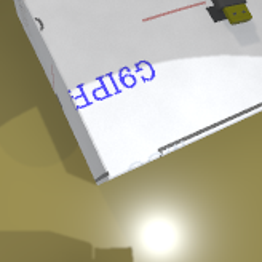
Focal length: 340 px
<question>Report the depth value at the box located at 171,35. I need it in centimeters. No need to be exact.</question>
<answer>Roughly 16cm from the viewpoint.</answer>
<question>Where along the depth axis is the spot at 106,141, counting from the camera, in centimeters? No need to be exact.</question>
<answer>Its depth is about 15cm.</answer>
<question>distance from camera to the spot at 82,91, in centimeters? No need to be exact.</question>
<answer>Depth: 15cm.</answer>
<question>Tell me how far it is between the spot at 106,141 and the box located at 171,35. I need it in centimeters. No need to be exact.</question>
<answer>The distance is about 6cm.</answer>
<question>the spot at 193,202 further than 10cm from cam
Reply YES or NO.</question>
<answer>YES.</answer>
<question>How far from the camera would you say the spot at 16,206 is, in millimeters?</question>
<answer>Close to 185mm.</answer>
